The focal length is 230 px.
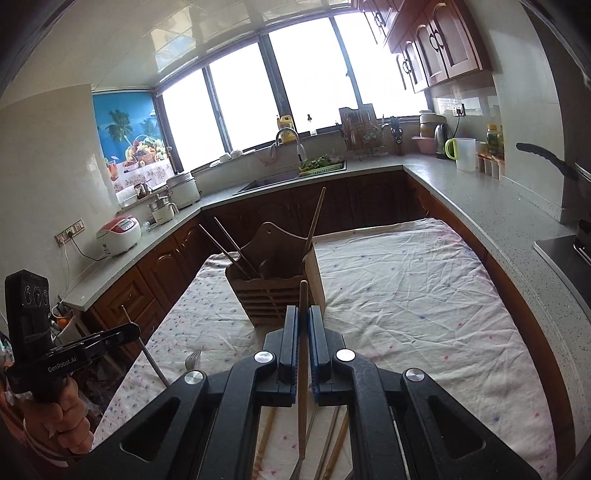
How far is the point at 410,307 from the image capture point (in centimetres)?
37.1

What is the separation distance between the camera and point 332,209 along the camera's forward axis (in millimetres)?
1409

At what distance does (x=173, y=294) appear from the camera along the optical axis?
4.110 ft

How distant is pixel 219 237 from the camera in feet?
5.492

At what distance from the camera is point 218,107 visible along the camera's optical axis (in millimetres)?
1833

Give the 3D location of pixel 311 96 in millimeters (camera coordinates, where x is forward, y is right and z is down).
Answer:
(1671, 95, -1387)

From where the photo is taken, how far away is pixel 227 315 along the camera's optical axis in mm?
486

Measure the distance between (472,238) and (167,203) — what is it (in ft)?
5.924

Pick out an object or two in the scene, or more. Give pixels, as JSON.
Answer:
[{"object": "wooden chopstick", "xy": [303, 295]}]

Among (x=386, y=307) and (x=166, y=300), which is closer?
(x=386, y=307)

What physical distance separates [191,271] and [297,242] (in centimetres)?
129.4

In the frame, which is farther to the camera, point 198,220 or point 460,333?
point 198,220

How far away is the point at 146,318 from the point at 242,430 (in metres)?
1.322

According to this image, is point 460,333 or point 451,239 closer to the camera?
point 460,333

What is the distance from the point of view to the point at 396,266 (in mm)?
487

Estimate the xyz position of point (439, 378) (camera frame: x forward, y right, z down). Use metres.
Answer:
(0.238, 0.193, 0.174)

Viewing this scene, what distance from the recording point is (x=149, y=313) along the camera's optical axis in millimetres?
1044

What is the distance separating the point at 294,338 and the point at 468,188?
87.8cm
